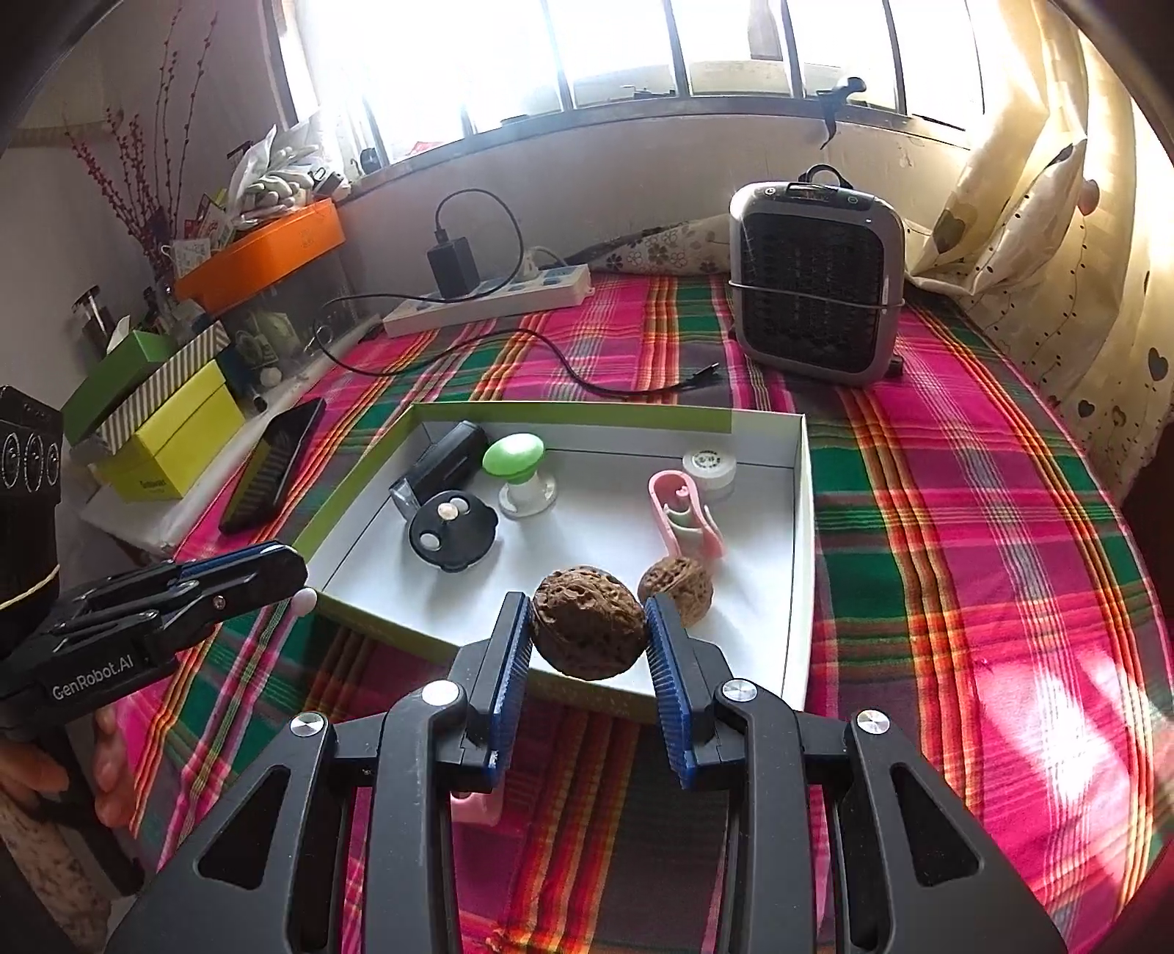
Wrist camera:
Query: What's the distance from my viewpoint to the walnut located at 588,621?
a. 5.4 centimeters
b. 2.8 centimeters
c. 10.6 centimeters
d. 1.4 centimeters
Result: c
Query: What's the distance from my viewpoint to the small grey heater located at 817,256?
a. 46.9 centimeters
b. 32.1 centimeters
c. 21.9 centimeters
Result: c
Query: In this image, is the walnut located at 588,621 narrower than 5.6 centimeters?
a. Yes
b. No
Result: a
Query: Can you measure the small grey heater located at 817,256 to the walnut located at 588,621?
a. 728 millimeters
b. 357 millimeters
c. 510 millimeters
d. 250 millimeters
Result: d
